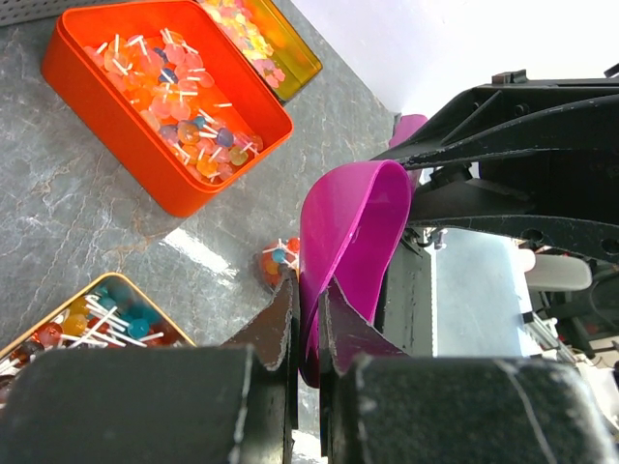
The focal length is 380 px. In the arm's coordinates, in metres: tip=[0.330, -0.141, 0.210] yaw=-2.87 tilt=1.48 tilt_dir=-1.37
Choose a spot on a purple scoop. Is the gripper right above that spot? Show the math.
Purple scoop: at (358, 205)
Where the gripper would land: (132, 372)
Error right in the picture ≈ -0.002 m
Error up in the picture ≈ 0.019 m
Picture right, in the arm's axes = (cos(yaw), sin(yaw)) = (cos(-2.87), sin(-2.87)) = (-0.963, -0.268)
Picture up, in the arm's axes = (-sin(yaw), cos(yaw)) = (0.268, -0.963)
Move = error right × picture right + error up × picture up = -0.002 × (-0.963, -0.268) + 0.019 × (0.268, -0.963) = (0.007, -0.018) m
Target = tip + move = (0.330, -0.141) + (0.007, -0.018) = (0.337, -0.159) m
Length of the move = √(0.007² + (-0.018)²) = 0.019 m
Lined up (within 0.02 m)? 0.019 < 0.02, so yes
